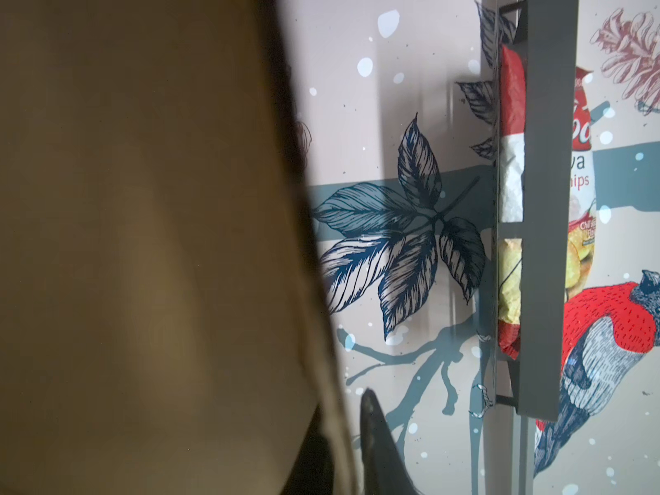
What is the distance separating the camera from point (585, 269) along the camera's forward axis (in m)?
0.302

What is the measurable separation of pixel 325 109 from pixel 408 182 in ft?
0.536

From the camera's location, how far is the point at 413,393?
18.88 inches

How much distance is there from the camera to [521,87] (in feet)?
0.771

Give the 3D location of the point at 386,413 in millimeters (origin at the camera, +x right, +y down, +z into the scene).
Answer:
(102, 277, 493)

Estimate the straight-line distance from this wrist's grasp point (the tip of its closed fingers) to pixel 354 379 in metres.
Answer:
0.432

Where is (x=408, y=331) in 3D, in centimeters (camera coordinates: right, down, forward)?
(13.5, 13.3, 46.4)

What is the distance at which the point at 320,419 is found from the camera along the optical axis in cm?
7.9

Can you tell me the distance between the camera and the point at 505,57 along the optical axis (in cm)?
23.4

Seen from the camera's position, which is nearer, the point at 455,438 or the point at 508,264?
the point at 508,264

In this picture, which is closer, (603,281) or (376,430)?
(376,430)

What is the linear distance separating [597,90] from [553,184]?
262mm

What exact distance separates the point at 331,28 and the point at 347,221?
26.1 centimetres

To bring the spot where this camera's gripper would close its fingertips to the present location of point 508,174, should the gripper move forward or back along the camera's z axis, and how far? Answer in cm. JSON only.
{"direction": "forward", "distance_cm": 15.6}

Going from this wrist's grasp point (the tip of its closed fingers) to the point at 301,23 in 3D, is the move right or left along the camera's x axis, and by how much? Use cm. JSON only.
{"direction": "left", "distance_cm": 4.7}

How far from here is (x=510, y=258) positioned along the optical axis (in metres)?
0.265

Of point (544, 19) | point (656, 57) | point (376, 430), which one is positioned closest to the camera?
point (376, 430)

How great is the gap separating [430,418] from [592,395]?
26.5 centimetres

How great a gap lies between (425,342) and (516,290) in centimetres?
22.4

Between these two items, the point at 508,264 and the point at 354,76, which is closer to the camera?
the point at 508,264

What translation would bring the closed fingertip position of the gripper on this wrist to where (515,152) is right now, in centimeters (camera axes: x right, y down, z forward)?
(16.5, -13.1, 15.0)

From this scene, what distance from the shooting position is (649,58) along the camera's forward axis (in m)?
0.347

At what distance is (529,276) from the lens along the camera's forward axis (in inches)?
10.25

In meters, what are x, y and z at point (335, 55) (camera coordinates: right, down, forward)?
(0.009, -0.261, 0.403)

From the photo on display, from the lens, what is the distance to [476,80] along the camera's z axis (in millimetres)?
383

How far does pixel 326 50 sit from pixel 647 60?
440 mm

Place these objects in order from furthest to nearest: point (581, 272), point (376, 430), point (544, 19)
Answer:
1. point (581, 272)
2. point (544, 19)
3. point (376, 430)
